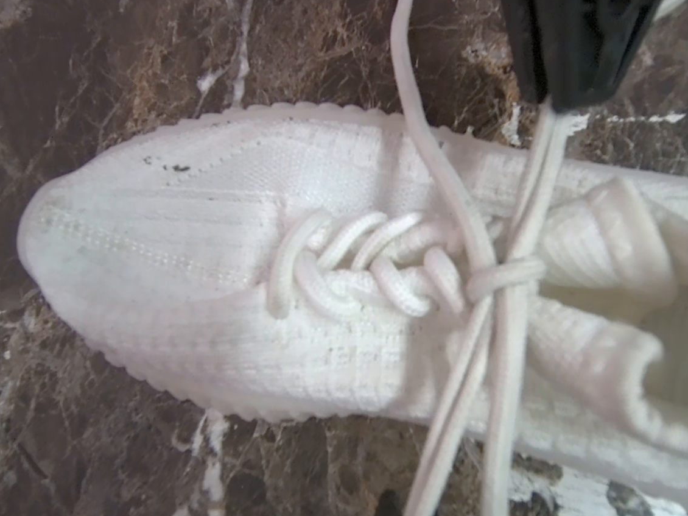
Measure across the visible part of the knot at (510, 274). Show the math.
Physical size ≈ 1.5 cm
Edges: (466, 290), (544, 263)
Size in pixels = sqrt((544 - 466)^2 + (290 - 263)^2) = 83 px
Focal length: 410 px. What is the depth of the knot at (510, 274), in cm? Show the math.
Depth = focal length * physical size / size in pixels = 410 * 1.5 / 83 = 7.4 cm
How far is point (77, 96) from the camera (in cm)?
16.8
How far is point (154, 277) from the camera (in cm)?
12.1
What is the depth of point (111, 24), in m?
0.171
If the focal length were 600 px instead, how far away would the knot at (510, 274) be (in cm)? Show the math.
Depth = focal length * physical size / size in pixels = 600 * 1.5 / 83 = 10.8 cm
